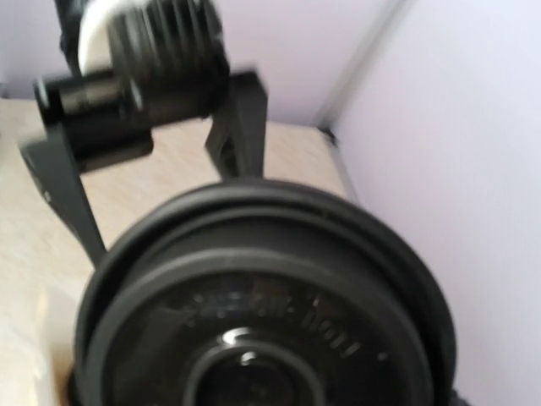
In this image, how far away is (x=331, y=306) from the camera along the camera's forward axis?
0.074 meters

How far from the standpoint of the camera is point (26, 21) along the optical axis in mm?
670

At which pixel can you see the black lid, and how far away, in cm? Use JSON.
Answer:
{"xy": [263, 321], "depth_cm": 7.7}

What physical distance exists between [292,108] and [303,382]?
97.9 cm

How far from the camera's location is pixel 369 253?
0.271 feet

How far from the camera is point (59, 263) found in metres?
0.587

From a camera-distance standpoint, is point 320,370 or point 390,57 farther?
point 390,57

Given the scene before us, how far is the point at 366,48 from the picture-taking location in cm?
91.1

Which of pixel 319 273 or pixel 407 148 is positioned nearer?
pixel 319 273

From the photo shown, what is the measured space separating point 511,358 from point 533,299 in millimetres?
100

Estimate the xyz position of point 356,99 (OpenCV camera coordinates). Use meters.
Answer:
(0.206, -0.239, 0.966)

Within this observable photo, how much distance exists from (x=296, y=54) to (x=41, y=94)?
0.775 m

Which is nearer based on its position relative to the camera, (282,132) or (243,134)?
(243,134)

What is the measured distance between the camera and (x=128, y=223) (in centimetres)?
67.4

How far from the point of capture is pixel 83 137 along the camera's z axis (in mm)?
215

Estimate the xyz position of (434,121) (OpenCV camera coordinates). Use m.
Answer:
(0.306, -0.150, 0.751)

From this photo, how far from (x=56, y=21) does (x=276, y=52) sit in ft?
1.438

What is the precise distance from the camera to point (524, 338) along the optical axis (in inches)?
22.18
